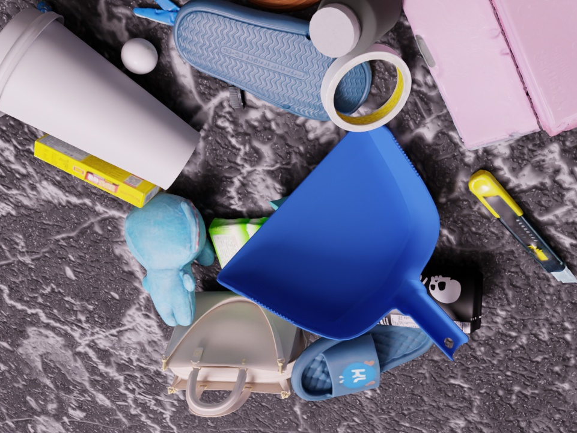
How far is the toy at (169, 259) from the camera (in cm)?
74.2
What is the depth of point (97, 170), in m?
0.70
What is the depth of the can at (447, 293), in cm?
68.8
